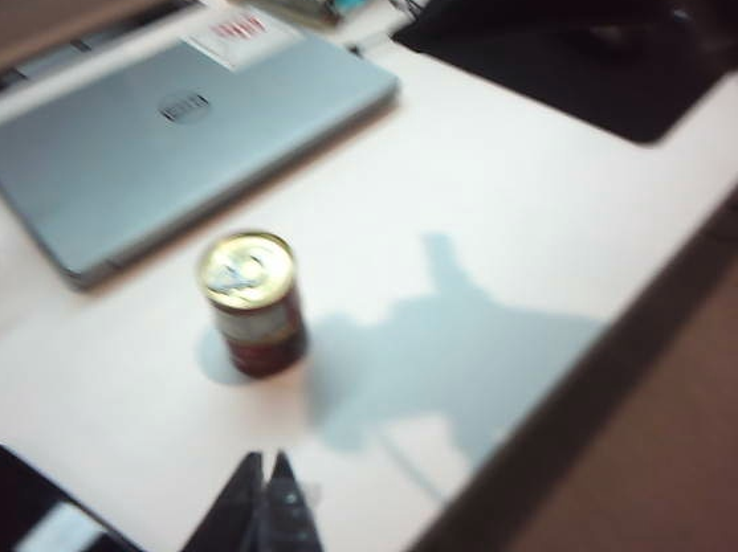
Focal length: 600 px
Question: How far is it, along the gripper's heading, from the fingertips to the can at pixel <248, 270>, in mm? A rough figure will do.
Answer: 216mm

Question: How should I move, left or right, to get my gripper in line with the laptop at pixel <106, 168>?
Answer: left

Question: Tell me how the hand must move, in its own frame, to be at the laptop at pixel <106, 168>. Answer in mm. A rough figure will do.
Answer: left 169mm, down 107mm, forward 382mm

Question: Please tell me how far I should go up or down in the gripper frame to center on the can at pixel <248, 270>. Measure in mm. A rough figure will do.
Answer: down 98mm

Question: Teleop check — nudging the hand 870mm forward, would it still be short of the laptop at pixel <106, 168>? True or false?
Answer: false

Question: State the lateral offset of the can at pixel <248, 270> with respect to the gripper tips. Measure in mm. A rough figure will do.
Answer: left 35mm

